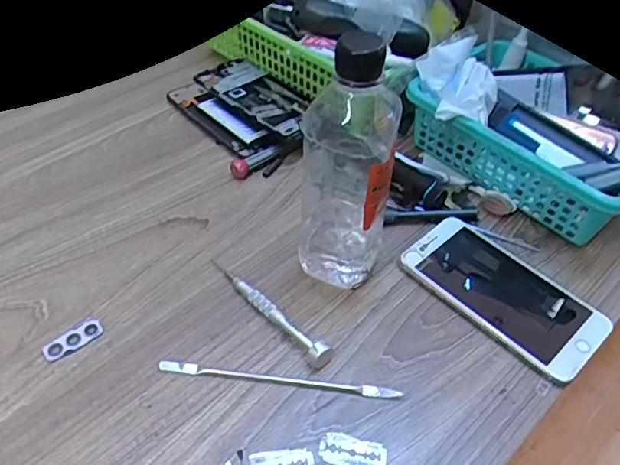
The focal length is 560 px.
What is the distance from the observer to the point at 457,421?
1.233 ft

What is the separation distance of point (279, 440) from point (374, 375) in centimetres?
8.0

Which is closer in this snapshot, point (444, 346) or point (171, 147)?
point (444, 346)

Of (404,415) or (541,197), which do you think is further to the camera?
(541,197)

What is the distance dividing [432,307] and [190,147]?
28.8 centimetres

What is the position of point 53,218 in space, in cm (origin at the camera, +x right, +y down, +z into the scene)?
(-22.5, -1.2, 48.9)

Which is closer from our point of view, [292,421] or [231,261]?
[292,421]

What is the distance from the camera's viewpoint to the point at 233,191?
0.52m

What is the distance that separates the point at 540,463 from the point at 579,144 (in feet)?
2.74

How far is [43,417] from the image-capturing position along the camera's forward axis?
0.37 m

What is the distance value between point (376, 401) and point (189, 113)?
0.37 meters

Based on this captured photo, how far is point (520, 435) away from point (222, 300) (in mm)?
232

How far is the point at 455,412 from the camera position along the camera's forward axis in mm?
380

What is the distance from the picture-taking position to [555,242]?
0.50m

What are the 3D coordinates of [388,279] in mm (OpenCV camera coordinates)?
(64, 39, 459)

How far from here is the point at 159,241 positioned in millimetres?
477

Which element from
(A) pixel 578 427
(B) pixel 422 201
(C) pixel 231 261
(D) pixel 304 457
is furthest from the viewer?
(A) pixel 578 427

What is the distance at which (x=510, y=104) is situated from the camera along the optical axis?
53.5 centimetres

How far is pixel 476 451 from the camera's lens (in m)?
0.36

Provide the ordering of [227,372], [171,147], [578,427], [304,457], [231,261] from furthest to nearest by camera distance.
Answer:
[578,427] → [171,147] → [231,261] → [227,372] → [304,457]

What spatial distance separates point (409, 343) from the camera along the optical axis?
0.42 metres

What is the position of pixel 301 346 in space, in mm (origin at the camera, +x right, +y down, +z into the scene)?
(-6, 84, 408)

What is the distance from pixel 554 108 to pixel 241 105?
31.2cm
